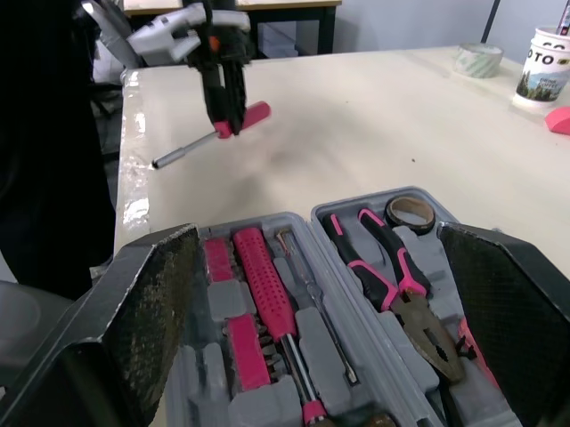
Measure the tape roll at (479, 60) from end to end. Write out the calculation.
Actual size: about 7.5 cm
Edge pixels: (458, 55), (498, 65)
Size in pixels = sqrt((498 - 458)^2 + (65 - 55)^2) = 41 px
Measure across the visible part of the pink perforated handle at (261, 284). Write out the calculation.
Actual size: about 2.1 cm
Edge pixels: (250, 289), (279, 278)
Size in pixels = sqrt((279 - 250)^2 + (289 - 278)^2) = 31 px
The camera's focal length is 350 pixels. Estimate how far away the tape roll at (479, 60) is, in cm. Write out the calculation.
Depth = focal length * actual size / size in pixels = 350 * 7.5 / 41 = 64.0 cm
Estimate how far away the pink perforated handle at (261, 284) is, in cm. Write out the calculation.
Depth = focal length * actual size / size in pixels = 350 * 2.1 / 31 = 23.7 cm
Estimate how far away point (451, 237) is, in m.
0.095
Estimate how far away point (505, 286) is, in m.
0.071
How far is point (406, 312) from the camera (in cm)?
22.9
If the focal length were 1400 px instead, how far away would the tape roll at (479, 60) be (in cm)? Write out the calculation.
Depth = focal length * actual size / size in pixels = 1400 * 7.5 / 41 = 256.1 cm
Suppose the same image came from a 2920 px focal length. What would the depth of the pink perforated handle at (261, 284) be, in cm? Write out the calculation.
Depth = focal length * actual size / size in pixels = 2920 * 2.1 / 31 = 197.8 cm
